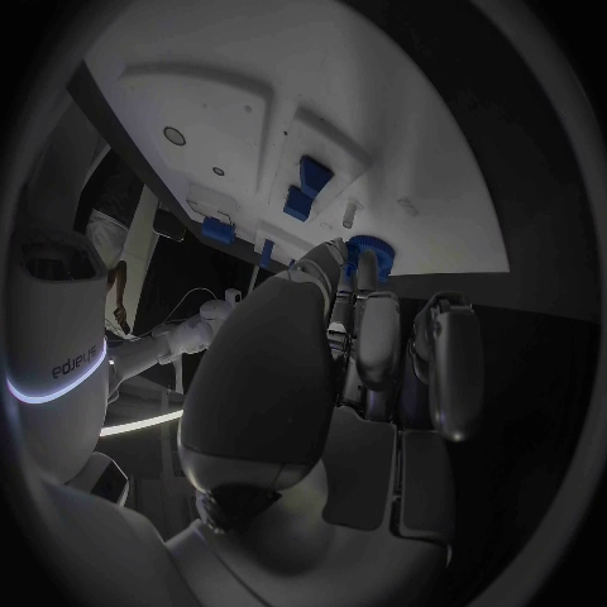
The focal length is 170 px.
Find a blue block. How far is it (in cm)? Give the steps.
Pixel: (297, 205)
Opposite edges: (287, 198), (310, 209)
Span in pixels = sqrt((310 - 287)**2 + (209 - 198)**2) = 25 px
Physical span ~ 2.1 cm
Depth = focal length * physical span / span in pixels = 170 * 2.1 / 25 = 14.3 cm
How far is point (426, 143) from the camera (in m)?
0.064
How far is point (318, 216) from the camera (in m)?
0.185
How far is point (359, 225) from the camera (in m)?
0.170
